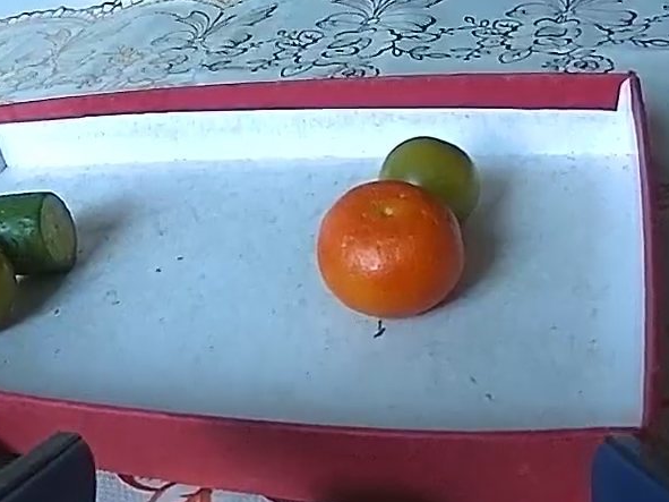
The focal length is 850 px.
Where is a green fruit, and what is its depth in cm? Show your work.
Location: (431, 175)
Opposite edges: (394, 148), (479, 195)
Span in the image = √((479 - 394)² + (195 - 148)²) = 97 px
True span ≈ 3.3 cm
Depth = focal length × true span / span in the image = 850 × 3.3 / 97 = 28.9 cm
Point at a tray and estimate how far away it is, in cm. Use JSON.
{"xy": [324, 456], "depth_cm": 18.4}
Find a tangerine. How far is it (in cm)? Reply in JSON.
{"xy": [392, 248], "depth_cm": 24.1}
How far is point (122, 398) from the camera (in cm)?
24.8
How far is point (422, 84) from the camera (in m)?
0.332
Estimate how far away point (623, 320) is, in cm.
23.8
